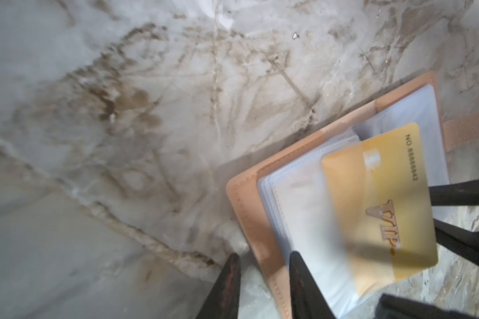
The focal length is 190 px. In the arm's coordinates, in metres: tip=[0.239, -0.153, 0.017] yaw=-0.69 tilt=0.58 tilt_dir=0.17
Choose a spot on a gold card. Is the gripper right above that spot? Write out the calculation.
Gold card: at (375, 173)
Going straight down, the gripper lands at: (262, 259)
Error right in the image ≈ 0.056 m
Error up in the image ≈ 0.040 m
Image right, in the arm's axes = (cos(yaw), sin(yaw)) = (cos(-0.69), sin(-0.69)) = (0.771, -0.637)
Image up, in the arm's axes = (-sin(yaw), cos(yaw)) = (0.637, 0.771)
Move = error right × image right + error up × image up = 0.056 × (0.771, -0.637) + 0.040 × (0.637, 0.771) = (0.069, -0.005) m
Goal = tip + move = (0.239, -0.153) + (0.069, -0.005) = (0.308, -0.158) m
Length of the move = √(0.069² + (-0.005)²) = 0.069 m
Lined up (within 0.02 m)? 0.069 ≥ 0.02, so no
